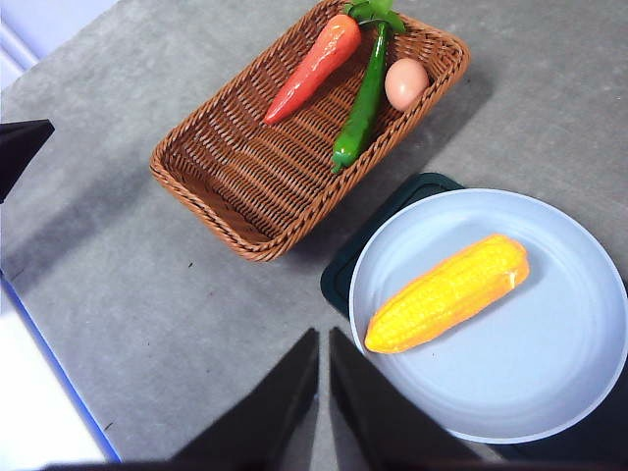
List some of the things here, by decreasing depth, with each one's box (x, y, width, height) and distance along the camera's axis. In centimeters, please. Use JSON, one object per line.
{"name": "red chili pepper", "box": [263, 14, 98, 111], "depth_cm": 46.0}
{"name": "brown wicker basket", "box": [150, 0, 320, 261], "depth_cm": 45.6}
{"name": "brown egg", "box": [385, 58, 44, 54], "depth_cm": 42.7}
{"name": "green chili pepper", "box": [332, 22, 59, 151], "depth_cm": 41.4}
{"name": "light blue plate", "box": [349, 189, 279, 255], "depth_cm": 32.6}
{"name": "yellow corn cob", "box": [365, 235, 164, 118], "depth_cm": 32.0}
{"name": "black tray", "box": [320, 173, 308, 291], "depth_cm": 30.0}

